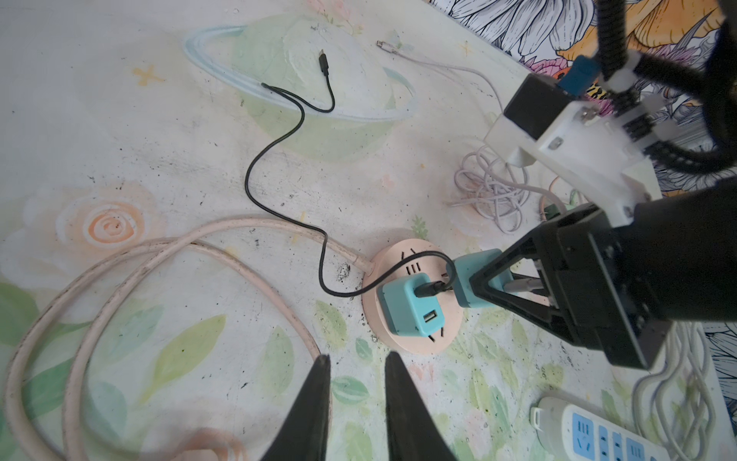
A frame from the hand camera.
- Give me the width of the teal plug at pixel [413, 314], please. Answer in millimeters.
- roughly 47 millimeters
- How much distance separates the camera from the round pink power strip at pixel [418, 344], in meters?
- roughly 0.228 meters
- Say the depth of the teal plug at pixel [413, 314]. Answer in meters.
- roughly 0.199 meters
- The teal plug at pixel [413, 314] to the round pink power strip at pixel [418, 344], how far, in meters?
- roughly 0.047 meters
